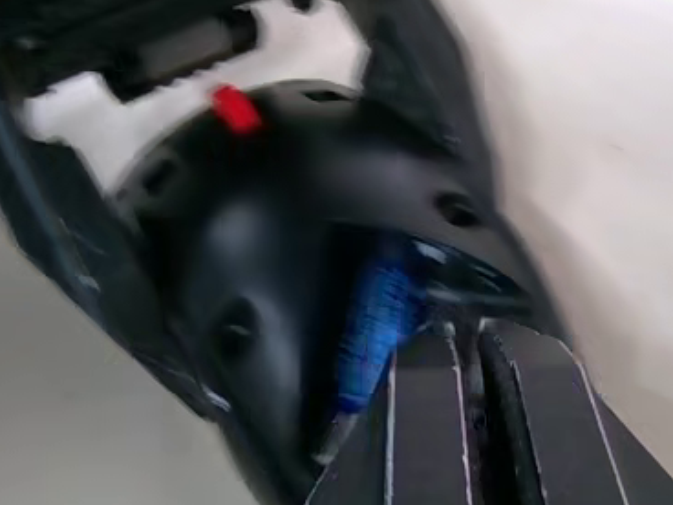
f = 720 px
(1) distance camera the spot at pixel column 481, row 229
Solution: 11.9 centimeters.
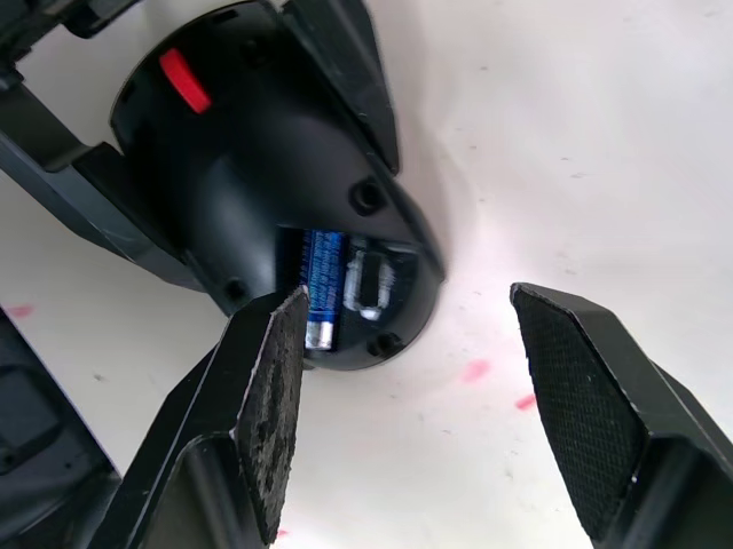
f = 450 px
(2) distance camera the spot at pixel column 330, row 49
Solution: 10.3 centimeters.
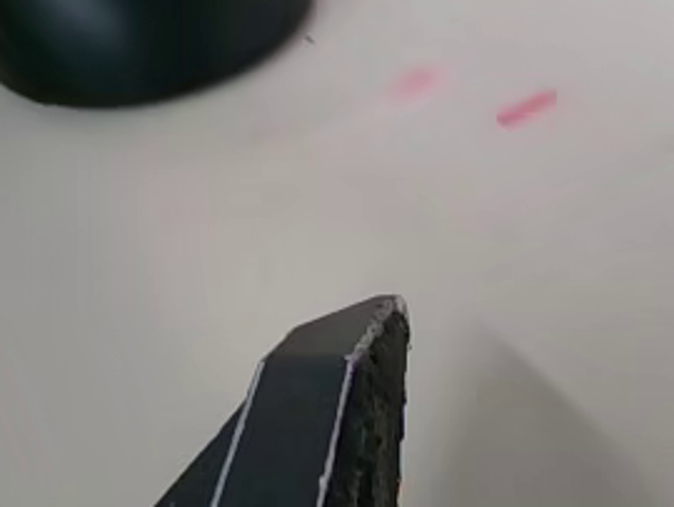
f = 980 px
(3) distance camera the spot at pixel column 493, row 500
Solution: 10.7 centimeters.
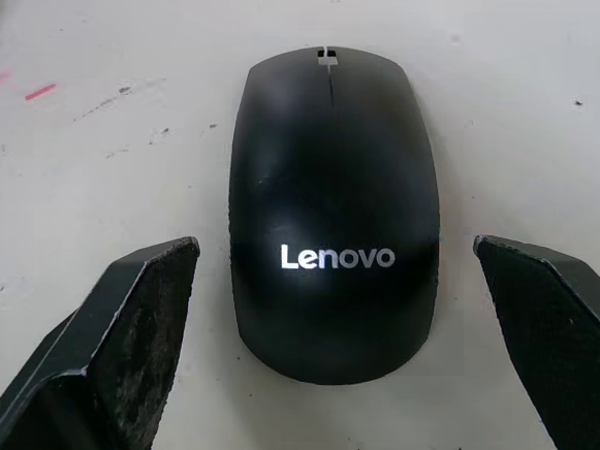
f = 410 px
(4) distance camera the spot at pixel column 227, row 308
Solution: 11.4 centimeters.
